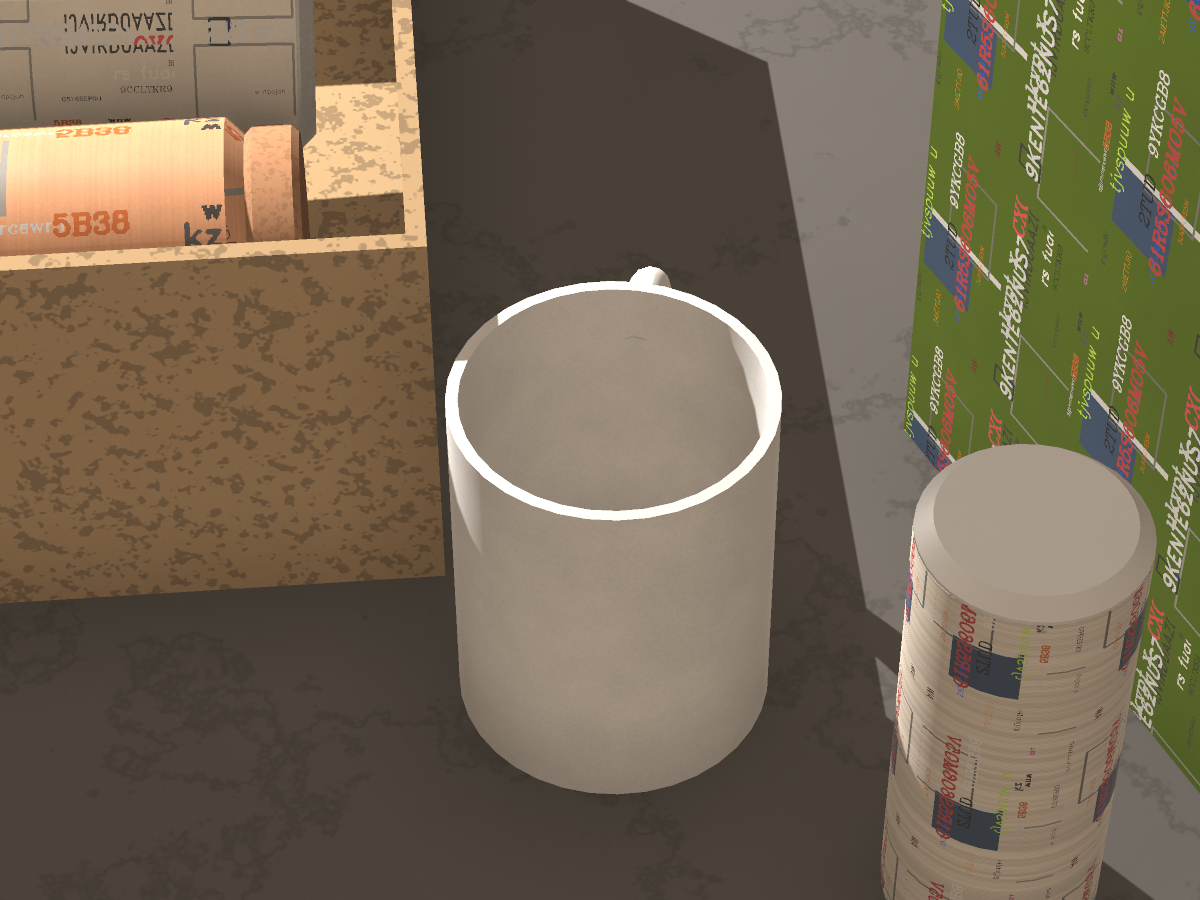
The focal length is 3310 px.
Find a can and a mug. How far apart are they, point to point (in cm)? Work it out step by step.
Can: at (1014, 676), depth ≈ 71.9 cm
Mug: at (605, 596), depth ≈ 78.4 cm
Gap in the image plane ≈ 9.0 cm
Depth gap = 78.4 − 71.9 = 6.5 cm
Distance = √(gap in the image plane² + depth gap²) = √(9.0² + 6.5²) = 11.1 cm
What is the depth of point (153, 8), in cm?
90.9
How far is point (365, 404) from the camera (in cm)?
84.0
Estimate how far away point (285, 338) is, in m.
0.822
